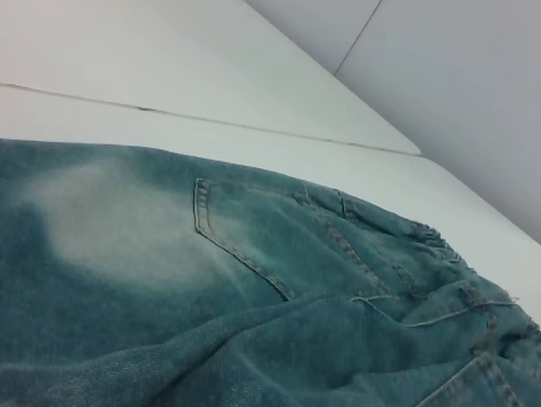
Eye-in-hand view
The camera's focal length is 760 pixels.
From the camera, how far is the spot at pixel (x=16, y=89), in centimetres?
Answer:
47.6
Which has the lower depth value, the spot at pixel (x=418, y=396) or the spot at pixel (x=516, y=327)?
Answer:
spot at pixel (x=418, y=396)
Please report the distance between the lens and the shorts seen at (x=160, y=319). In centimetres, please.
Answer:
34.8
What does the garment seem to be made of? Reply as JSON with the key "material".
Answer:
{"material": "denim"}
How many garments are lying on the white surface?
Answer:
There is one garment on the white surface.
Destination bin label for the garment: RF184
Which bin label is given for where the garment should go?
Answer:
RF184
Please report the distance between the lens and the spot at pixel (x=35, y=25). In centimetres, please.
Answer:
58.7
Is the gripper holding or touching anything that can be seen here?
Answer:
No gripper is visible in the photo, so nothing can be seen being held or touched by it.
